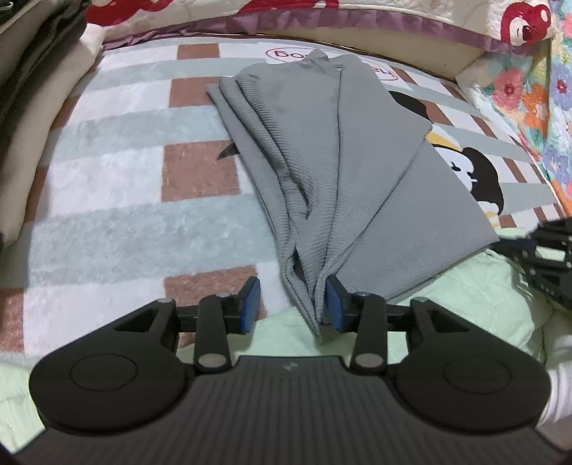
Which is the more distant of the surface at (414, 20) and the surface at (234, 67)?
The surface at (414, 20)
Can you tell how much farther the camera is from the surface at (60, 198) than from the surface at (438, 354)?
Approximately 0.118 m
whats closer to the camera the surface at (422, 83) or the surface at (473, 286)
The surface at (473, 286)
Could you estimate how far the surface at (230, 274) is from the camera?
Approximately 0.184 m
